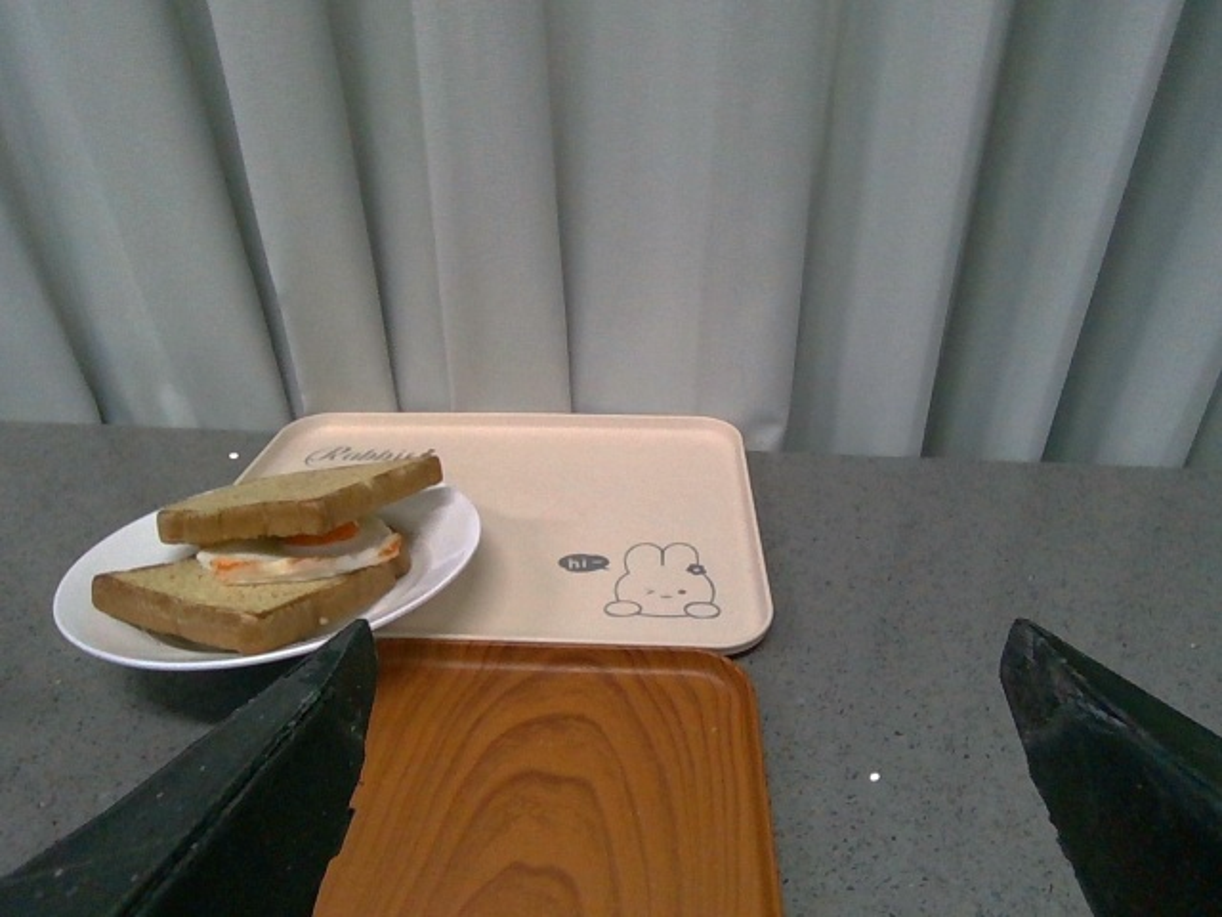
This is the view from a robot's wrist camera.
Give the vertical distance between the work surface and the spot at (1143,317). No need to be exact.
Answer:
about 113mm
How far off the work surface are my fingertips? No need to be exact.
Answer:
about 238mm
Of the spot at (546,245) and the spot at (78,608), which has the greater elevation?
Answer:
the spot at (546,245)
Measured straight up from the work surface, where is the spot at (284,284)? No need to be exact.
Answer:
about 136mm
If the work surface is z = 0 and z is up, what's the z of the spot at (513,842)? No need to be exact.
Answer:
about 0mm
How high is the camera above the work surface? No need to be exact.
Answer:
about 309mm
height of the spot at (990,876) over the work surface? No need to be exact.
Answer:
about 0mm
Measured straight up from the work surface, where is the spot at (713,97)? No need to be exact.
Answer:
about 260mm
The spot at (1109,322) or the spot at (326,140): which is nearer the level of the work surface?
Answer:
the spot at (1109,322)
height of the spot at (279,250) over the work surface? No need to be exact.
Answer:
about 161mm
